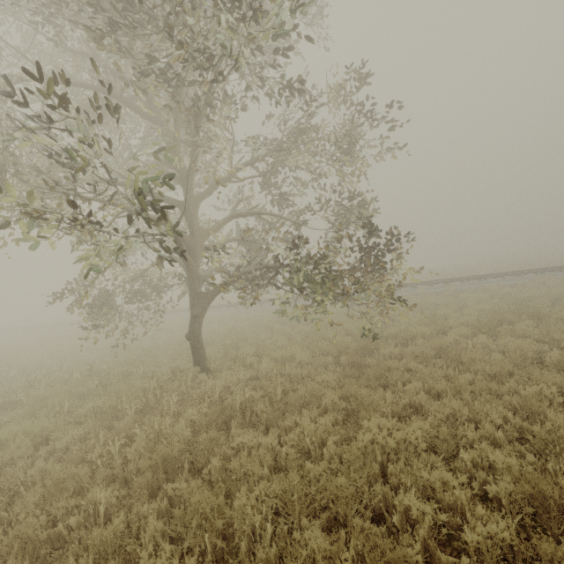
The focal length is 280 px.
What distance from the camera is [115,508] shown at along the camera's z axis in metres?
4.23

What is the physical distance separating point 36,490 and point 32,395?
17.2 ft

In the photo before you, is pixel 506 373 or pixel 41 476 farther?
pixel 506 373

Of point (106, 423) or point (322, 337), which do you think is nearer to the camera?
point (106, 423)

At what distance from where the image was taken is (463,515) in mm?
3312

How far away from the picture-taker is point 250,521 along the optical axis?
3.46 metres

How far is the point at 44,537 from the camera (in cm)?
353

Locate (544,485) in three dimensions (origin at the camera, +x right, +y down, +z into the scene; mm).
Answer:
(2744, 2126, 2951)

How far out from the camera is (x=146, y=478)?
440cm

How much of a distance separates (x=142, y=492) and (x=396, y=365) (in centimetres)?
597

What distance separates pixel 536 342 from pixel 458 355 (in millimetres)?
2957

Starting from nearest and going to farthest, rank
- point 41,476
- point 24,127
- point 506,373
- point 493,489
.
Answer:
1. point 493,489
2. point 24,127
3. point 41,476
4. point 506,373

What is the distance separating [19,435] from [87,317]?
4552mm

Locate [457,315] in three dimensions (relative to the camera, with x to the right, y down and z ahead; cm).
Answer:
(743, 140, 1192)

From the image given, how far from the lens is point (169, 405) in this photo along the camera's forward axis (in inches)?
256

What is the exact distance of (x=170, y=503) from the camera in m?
4.31

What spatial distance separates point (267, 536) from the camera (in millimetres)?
3232

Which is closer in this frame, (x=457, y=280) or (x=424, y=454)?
(x=424, y=454)

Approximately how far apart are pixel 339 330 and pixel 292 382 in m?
4.65

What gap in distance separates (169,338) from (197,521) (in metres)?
14.4

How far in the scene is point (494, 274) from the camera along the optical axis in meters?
20.7

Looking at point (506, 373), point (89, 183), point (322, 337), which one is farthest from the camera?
point (322, 337)
